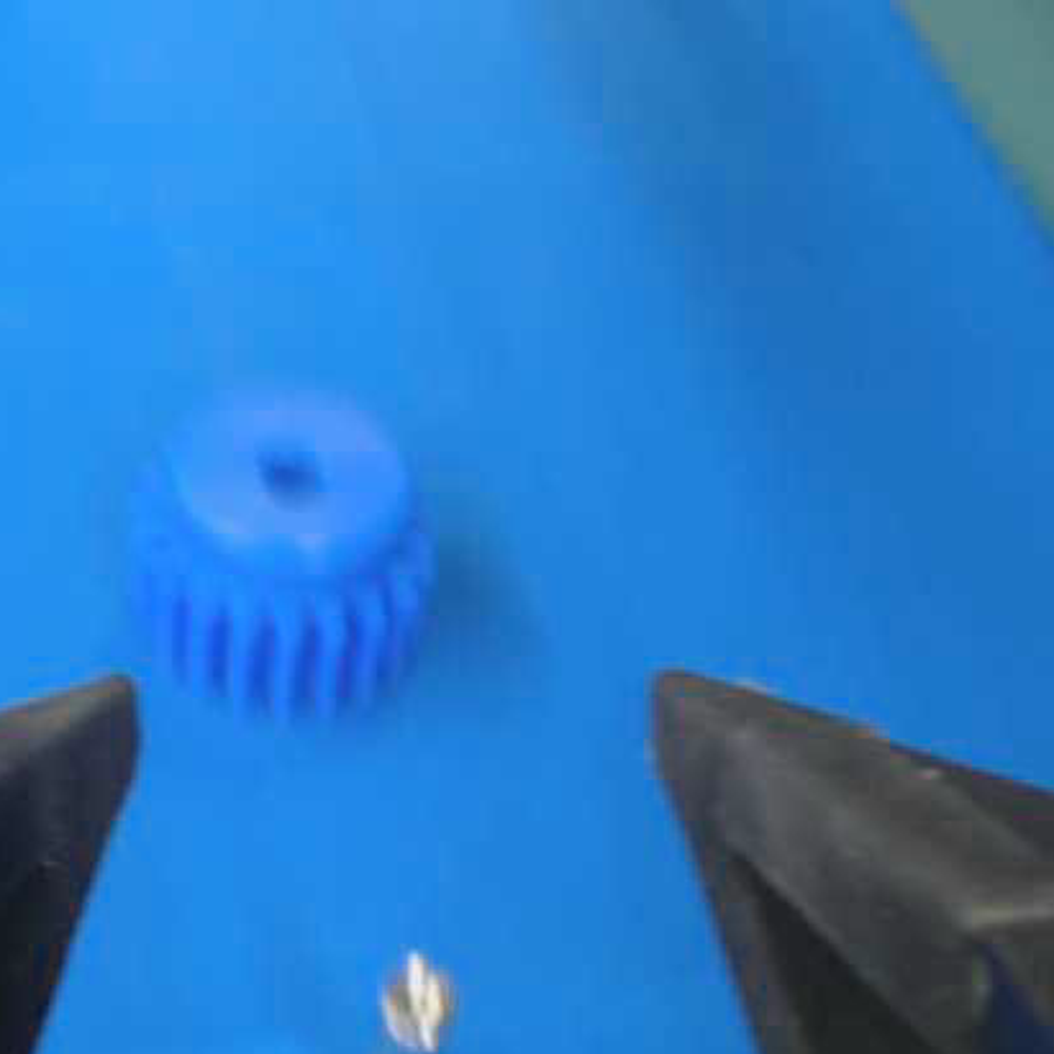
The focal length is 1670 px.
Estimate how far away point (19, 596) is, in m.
0.365
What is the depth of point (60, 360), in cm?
41.7
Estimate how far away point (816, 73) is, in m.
0.577
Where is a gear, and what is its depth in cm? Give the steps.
Pixel: (280, 544)
Edges: (285, 396), (285, 714)
Size in pixels = 714 - 396 = 318 px
Physical size ~ 6.8 cm
Depth = focal length * physical size / size in pixels = 1670 * 6.8 / 318 = 35.7 cm
